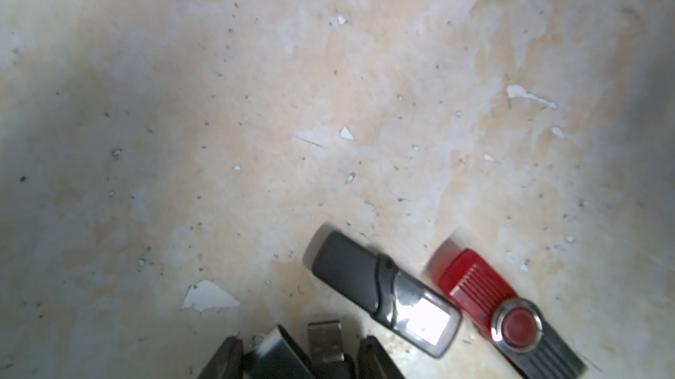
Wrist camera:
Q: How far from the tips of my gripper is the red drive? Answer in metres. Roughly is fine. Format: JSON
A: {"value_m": 0.07}
